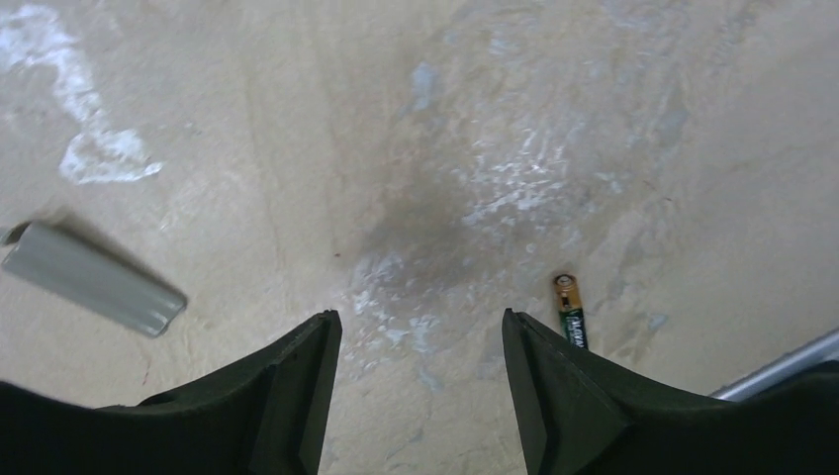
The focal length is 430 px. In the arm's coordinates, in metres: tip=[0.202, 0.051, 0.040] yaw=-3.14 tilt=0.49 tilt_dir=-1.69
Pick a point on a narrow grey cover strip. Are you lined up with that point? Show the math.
Narrow grey cover strip: pixel (94, 279)
Going straight down, the gripper lands at: (417, 281)
Offset right in the image ≈ -0.120 m
Offset up in the image ≈ 0.009 m
Image right, in the arm's axes = (cos(yaw), sin(yaw)) = (cos(-3.14), sin(-3.14)) = (-1.000, -0.002)
Image up, in the arm's axes = (-sin(yaw), cos(yaw)) = (0.002, -1.000)
Move = offset right × image right + offset up × image up = -0.120 × (-1.000, -0.002) + 0.009 × (0.002, -1.000) = (0.120, -0.009) m
Target = tip + move = (0.202, 0.051) + (0.120, -0.009) = (0.322, 0.042) m
Length of the move = √(0.120² + (-0.009)²) = 0.120 m
Lined up (within 0.02 m)? 0.120 ≥ 0.02, so no
